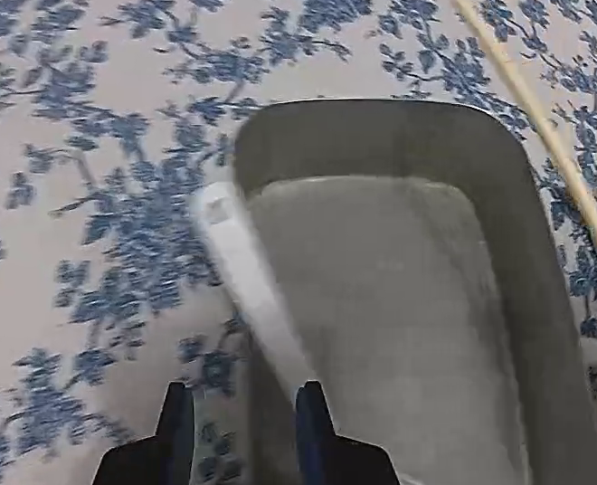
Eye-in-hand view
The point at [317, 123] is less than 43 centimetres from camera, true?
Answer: yep
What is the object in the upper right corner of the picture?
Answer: It is a thin, pale tan stick that looks like wood.
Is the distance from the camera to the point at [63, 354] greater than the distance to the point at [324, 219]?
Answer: nope
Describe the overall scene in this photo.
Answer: A grey, rounded rectangular container sits on a pale cloth with a blue floral pattern, and a white long-handled object rests in it, leaning over its left rim. A thin, light-coloured stick lies to the right, and two dark gripper fingers reach in from the bottom edge.
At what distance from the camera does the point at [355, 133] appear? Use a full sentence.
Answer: The camera's distance to the point at [355, 133] comes out to 24.1 centimetres.
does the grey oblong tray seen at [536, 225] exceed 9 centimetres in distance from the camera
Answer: yep
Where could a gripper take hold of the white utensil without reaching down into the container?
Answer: By the handle end sticking out over the rim
